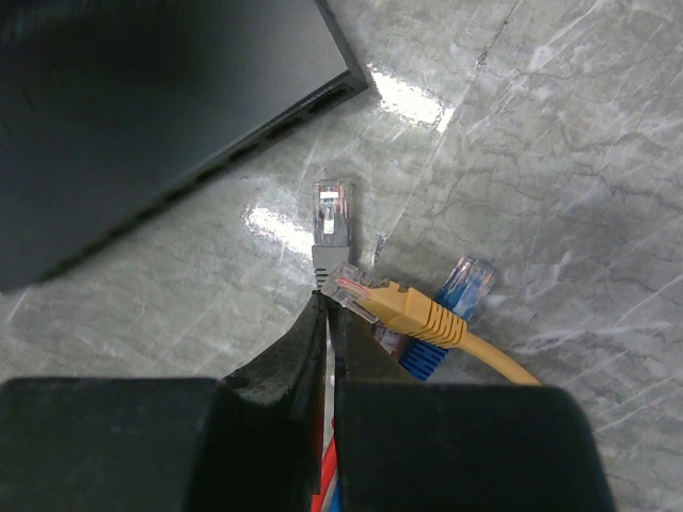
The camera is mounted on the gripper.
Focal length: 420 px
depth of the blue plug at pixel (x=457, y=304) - 132 millimetres.
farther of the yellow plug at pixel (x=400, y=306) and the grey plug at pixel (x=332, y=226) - The grey plug.
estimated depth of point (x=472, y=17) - 124 millimetres.
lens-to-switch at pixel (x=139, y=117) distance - 131 millimetres.
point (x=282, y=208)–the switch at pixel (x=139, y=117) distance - 54 millimetres.
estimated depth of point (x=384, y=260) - 146 millimetres.
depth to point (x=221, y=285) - 165 millimetres.
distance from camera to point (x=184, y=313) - 172 millimetres.
